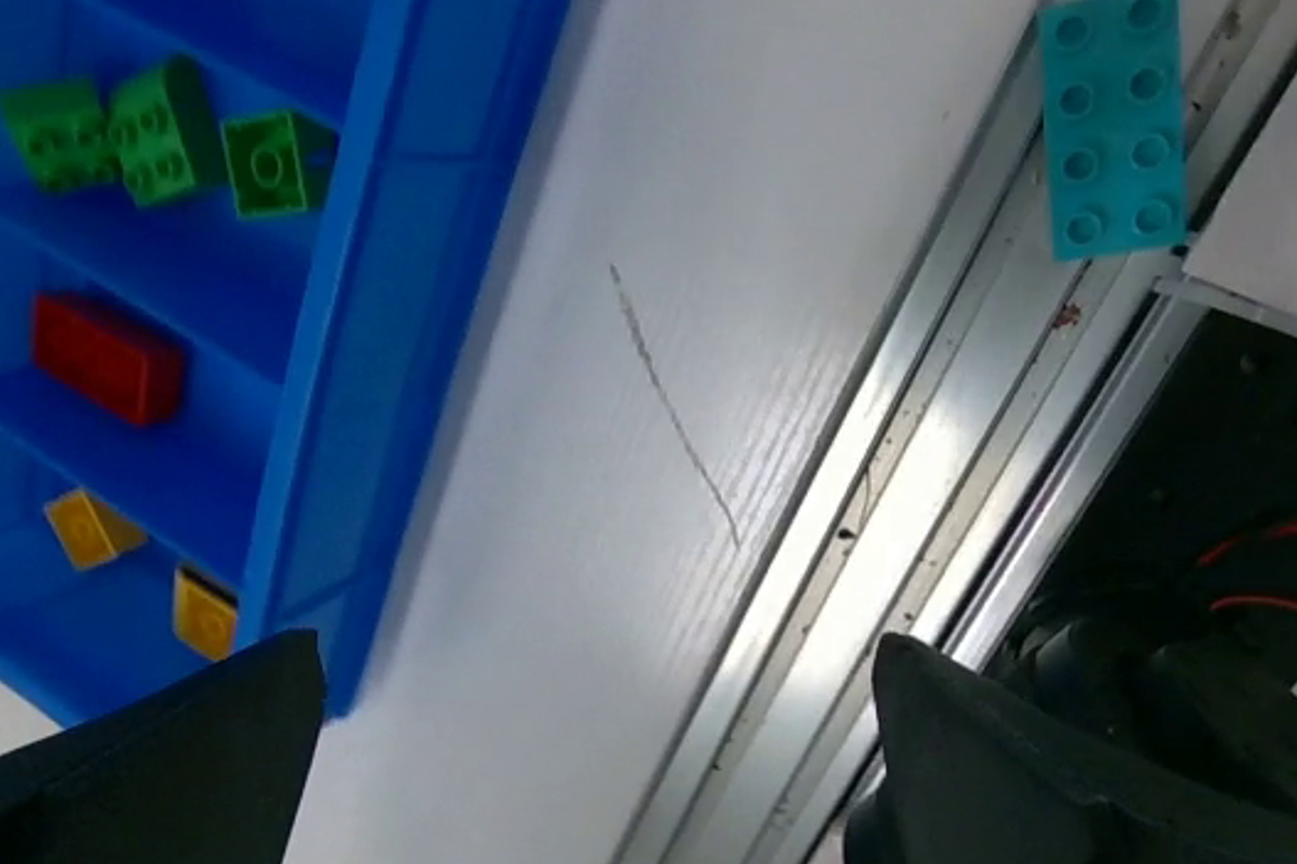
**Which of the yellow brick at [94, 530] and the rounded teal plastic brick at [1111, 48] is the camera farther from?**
the yellow brick

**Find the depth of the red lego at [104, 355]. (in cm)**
38.6 cm

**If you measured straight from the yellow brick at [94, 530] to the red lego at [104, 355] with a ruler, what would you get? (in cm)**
8.4 cm

